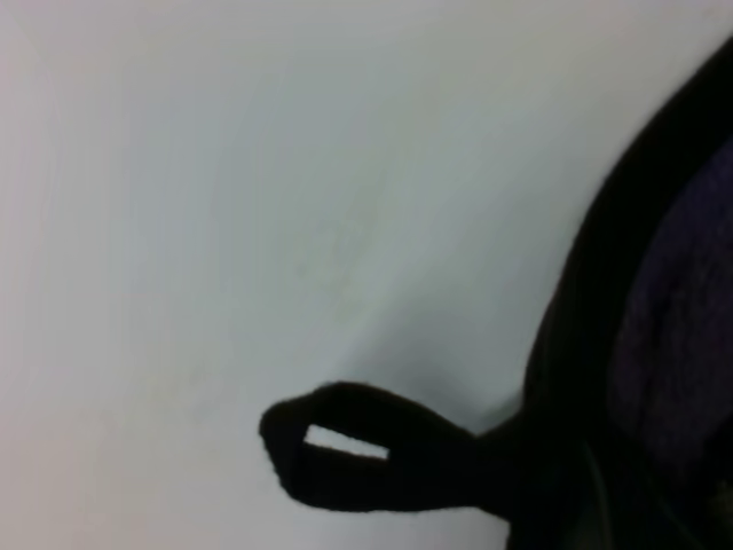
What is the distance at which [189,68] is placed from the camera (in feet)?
0.583

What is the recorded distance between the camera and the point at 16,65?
0.191 meters

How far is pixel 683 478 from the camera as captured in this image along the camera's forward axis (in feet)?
0.392

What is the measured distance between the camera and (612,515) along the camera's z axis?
0.304 feet
